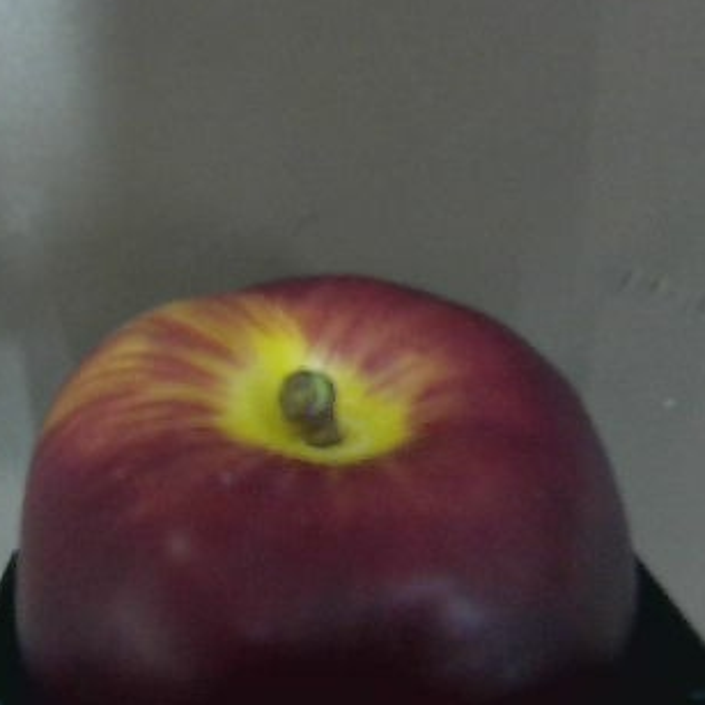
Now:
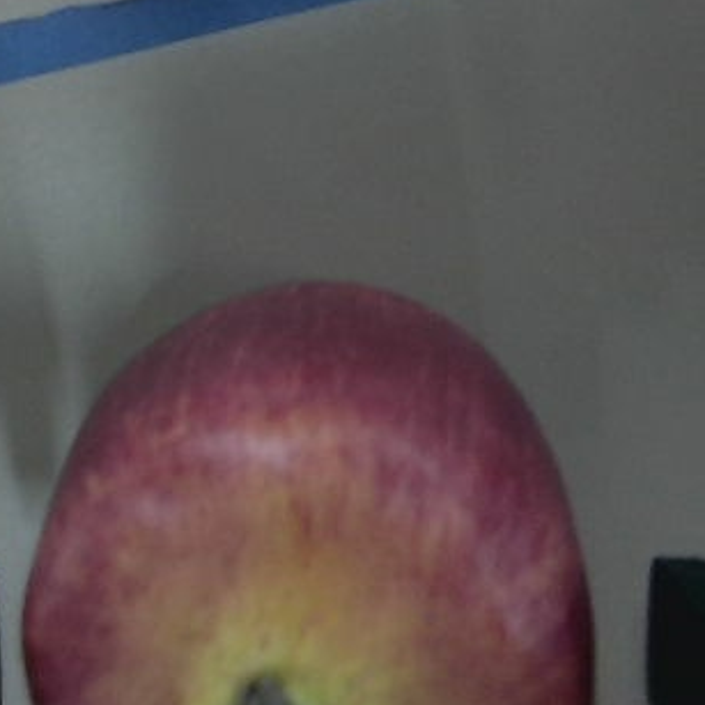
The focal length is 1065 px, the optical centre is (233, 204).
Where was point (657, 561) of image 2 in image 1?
on the gripper
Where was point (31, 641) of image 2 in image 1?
moved
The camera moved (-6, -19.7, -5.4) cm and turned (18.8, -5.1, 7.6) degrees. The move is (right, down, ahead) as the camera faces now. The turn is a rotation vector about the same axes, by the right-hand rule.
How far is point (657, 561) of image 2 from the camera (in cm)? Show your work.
In image 1: it moves with the camera, so can't triangulate
Depth by eye ≈ 14.4 cm
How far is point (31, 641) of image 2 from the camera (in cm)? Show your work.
In image 1: it moved, so can't triangulate
Depth by eye ≈ 14.1 cm
